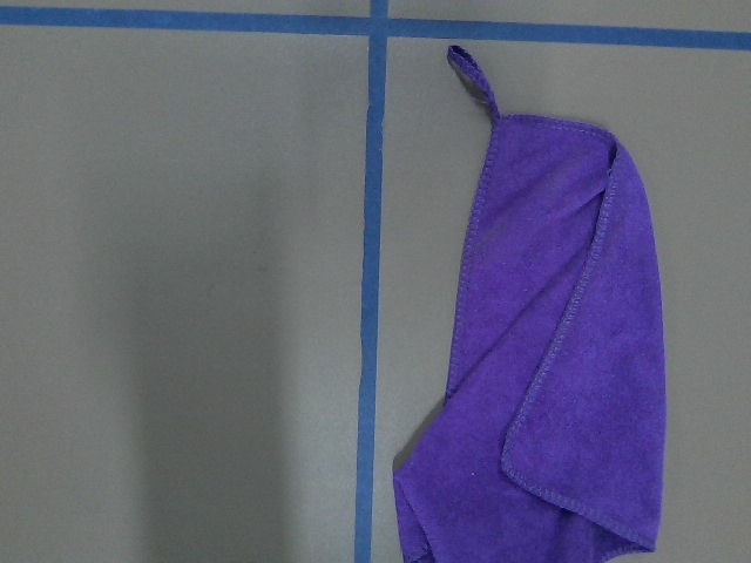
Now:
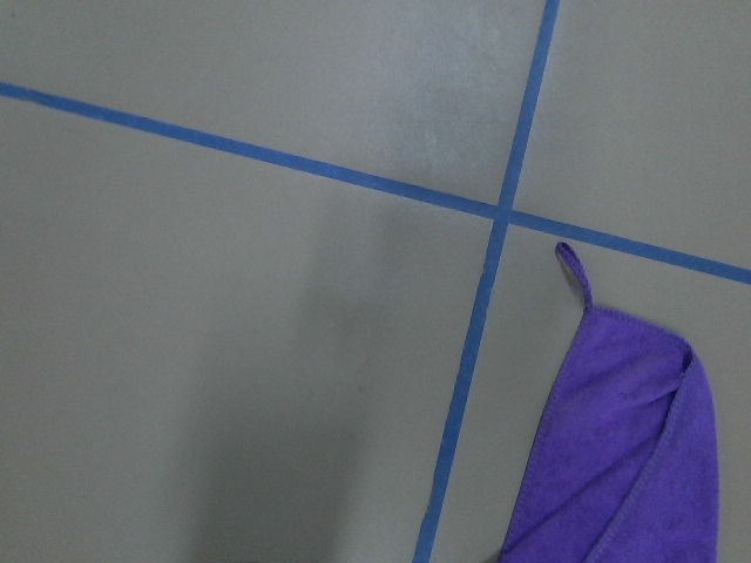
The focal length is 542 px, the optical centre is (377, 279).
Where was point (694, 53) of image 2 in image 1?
out of view
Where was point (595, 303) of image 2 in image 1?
[502, 111]
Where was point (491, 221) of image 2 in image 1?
[366, 38]
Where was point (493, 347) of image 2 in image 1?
[396, 190]
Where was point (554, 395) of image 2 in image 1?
[472, 227]
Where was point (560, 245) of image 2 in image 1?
[451, 50]
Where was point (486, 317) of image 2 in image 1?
[382, 157]
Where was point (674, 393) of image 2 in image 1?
[602, 194]
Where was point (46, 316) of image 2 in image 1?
out of view
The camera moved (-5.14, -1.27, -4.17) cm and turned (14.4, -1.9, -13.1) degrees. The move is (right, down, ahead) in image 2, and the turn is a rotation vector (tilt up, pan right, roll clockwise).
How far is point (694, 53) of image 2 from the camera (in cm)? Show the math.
Same point in image 1: out of view, so can't triangulate
Estimated depth ≈ 39.1 cm
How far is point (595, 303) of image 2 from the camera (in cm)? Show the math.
Same point in image 1: (502, 111)
Lens distortion: small
Corrected for the turn = (502, 111) rotated by (-14.4, 1.9, 13.1) degrees = (535, 284)
Disparity in x = 535 - 595 = -60 px
Pixels from centre = 535 - 377 = 158 px
Depth = (focal length * move right - pixels from centre * move ahead) / disparity = (542 * (-5.14) - 158 * (-4.17)) / (-60) = (-2785.88 - (-658.86)) / (-60) = -2127.02 / (-60) = 35.5 cm
